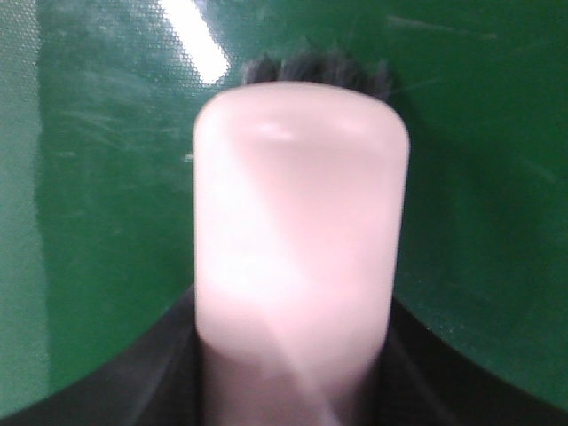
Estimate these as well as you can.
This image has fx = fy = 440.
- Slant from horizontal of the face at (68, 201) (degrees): 0
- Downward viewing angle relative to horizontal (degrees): 68
